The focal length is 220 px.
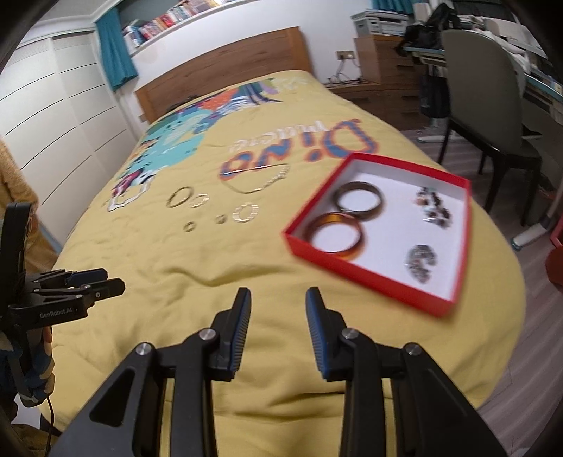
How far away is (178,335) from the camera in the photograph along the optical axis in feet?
0.721

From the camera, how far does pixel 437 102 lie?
994mm

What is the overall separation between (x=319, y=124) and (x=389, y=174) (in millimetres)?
335

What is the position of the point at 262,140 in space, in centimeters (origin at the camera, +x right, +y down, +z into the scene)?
(-4.3, -26.3, 55.0)

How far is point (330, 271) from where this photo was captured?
23.1 centimetres

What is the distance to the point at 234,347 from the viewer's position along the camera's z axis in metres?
0.076

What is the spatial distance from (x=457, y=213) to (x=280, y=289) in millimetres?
267

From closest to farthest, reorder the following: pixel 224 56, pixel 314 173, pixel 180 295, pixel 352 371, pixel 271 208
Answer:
1. pixel 352 371
2. pixel 180 295
3. pixel 271 208
4. pixel 314 173
5. pixel 224 56

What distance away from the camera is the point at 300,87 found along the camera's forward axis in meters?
1.064

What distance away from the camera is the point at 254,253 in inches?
11.20

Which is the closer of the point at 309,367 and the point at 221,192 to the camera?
the point at 309,367

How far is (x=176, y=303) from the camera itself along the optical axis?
26.0 centimetres

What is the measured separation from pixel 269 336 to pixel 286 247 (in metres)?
0.119

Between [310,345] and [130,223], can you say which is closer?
[310,345]

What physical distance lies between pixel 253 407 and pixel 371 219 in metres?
0.263

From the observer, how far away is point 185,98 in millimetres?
1490

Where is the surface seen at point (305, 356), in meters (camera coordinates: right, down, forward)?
(0.026, 0.114, 0.182)

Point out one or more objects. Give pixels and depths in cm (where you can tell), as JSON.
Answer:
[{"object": "wooden headboard", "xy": [225, 81], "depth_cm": 142.6}, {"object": "grey chair", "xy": [493, 102]}]
